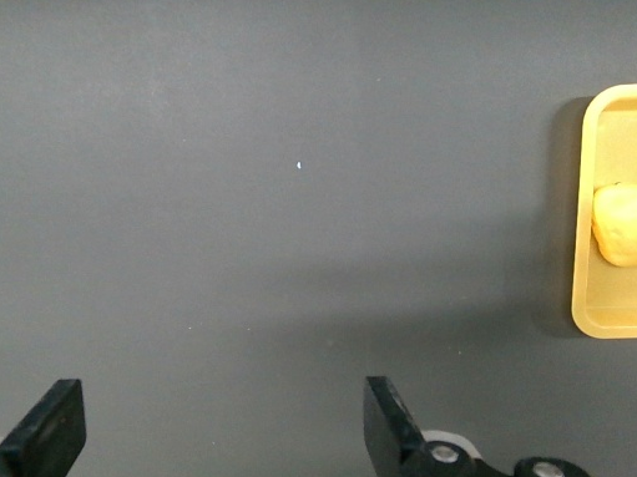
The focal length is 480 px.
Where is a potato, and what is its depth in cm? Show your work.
Position in the image: (623, 226)
Edges: (620, 183), (620, 267)
Size in the image = 267 - 183 = 84 px
True size ≈ 8.6 cm
Depth = focal length · true size / size in the image = 480 · 8.6 / 84 = 49.1 cm
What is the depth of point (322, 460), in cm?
57.3
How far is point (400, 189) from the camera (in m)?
0.523
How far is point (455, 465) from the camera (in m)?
0.102
